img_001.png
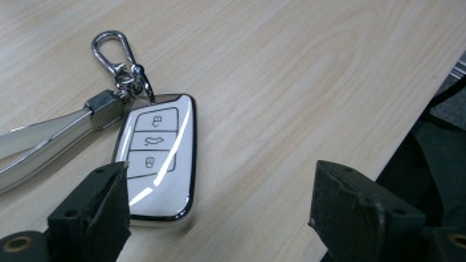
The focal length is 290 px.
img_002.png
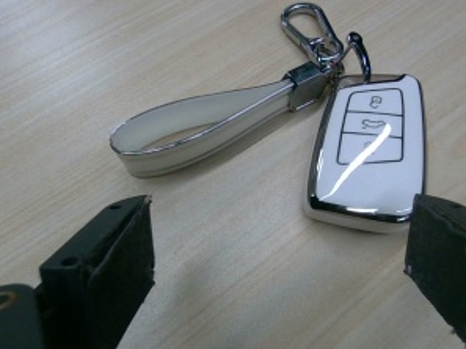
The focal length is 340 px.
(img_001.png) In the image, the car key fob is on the left.
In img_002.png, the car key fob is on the right.
